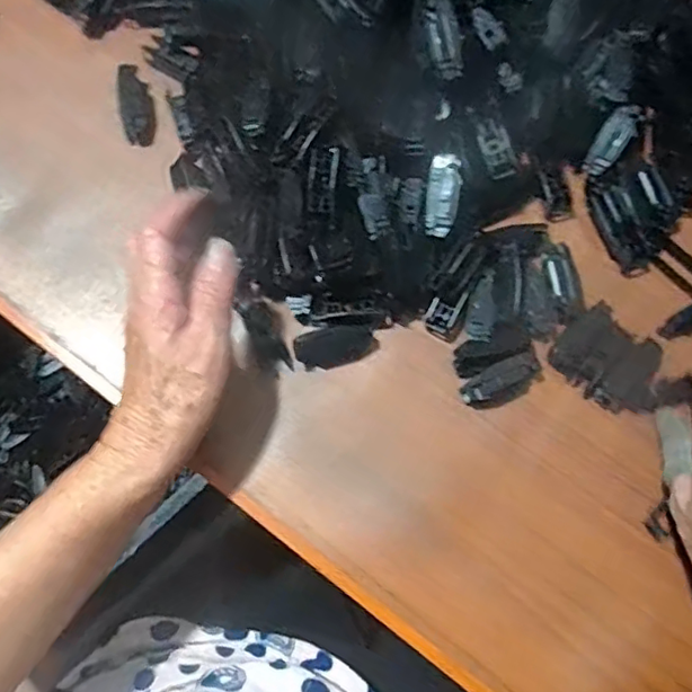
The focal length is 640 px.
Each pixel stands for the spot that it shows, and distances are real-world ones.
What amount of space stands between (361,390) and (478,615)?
0.144 m

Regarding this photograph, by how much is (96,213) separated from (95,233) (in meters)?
0.014

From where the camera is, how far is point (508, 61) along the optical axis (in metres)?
0.414

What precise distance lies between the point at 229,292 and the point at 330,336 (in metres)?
0.085

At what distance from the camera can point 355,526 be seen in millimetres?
376

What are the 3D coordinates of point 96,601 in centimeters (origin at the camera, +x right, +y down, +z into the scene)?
(-24.4, 24.9, 62.0)

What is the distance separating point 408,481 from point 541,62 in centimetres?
28.4

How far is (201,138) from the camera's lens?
1.316 feet

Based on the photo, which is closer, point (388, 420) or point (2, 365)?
point (388, 420)

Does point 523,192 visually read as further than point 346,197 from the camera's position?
Yes

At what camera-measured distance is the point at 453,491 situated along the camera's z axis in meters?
0.379

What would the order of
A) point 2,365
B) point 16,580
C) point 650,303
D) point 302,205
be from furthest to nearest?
1. point 2,365
2. point 650,303
3. point 302,205
4. point 16,580

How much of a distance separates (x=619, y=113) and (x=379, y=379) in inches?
9.26

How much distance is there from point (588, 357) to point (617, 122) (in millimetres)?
159

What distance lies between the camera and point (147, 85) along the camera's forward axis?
433mm

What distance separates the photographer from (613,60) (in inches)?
16.34

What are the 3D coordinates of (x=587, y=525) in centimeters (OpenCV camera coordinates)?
(14.1, 10.5, 37.2)

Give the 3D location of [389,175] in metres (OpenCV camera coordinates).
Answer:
(0.027, -0.106, 0.396)

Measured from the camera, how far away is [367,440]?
0.389 metres

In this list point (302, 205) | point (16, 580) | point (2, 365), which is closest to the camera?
point (16, 580)

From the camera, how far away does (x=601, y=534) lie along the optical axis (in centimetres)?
37.2

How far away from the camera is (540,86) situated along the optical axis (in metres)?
0.417

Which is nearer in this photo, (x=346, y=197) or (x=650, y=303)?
(x=346, y=197)
